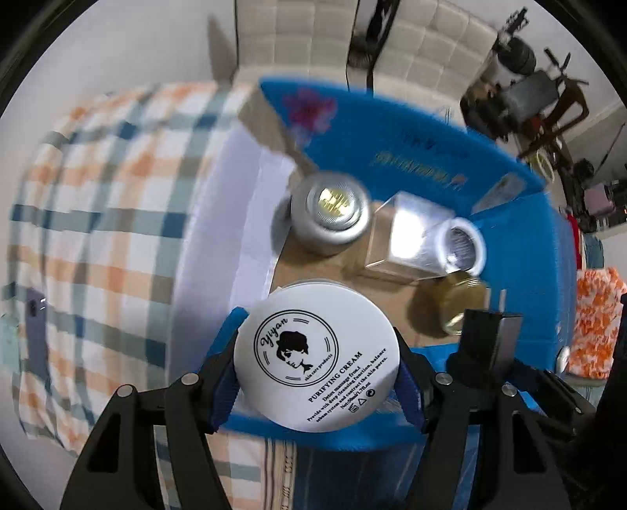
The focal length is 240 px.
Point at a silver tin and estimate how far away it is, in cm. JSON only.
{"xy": [332, 215], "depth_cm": 19.4}
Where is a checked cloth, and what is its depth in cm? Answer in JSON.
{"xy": [149, 167], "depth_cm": 23.8}
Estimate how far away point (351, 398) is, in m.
0.088
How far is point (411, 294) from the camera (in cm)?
25.5
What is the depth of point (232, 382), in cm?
8.8
